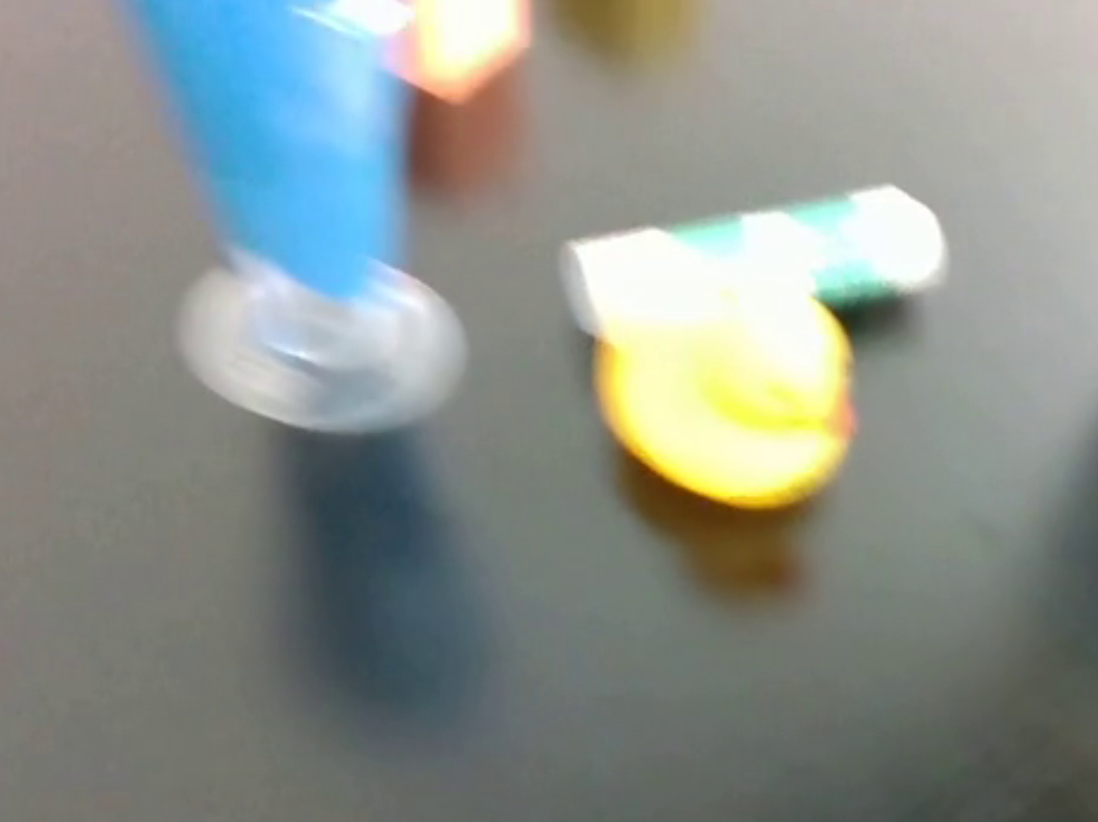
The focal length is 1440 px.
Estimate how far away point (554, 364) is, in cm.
32.7
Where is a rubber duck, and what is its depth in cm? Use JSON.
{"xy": [730, 402], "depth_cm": 28.8}
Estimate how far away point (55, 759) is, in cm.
25.4
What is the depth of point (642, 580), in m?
0.29
